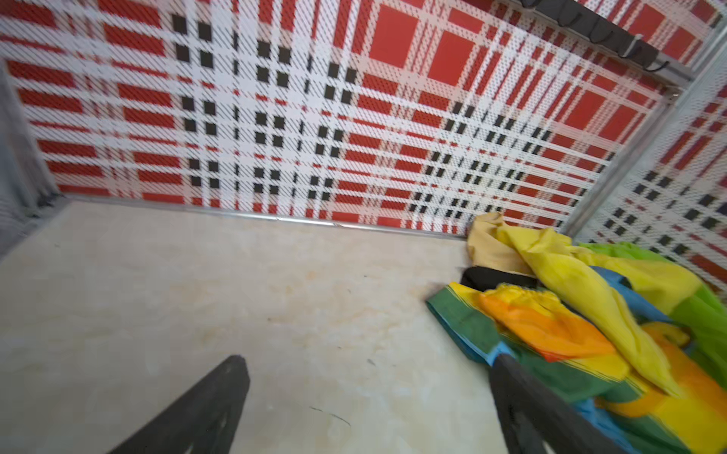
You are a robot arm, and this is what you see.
Which is closer to where the photo was taken from, the surface at 426,50 or the surface at 117,389? Tell me briefly.
The surface at 117,389.
Which is closer to where the photo was taken from, the surface at 361,143 or the surface at 441,199? Tell me briefly.
The surface at 361,143.
Which is closer to where the photo was taken from, the surface at 174,299 or the surface at 100,428? Tell me briefly.
The surface at 100,428.
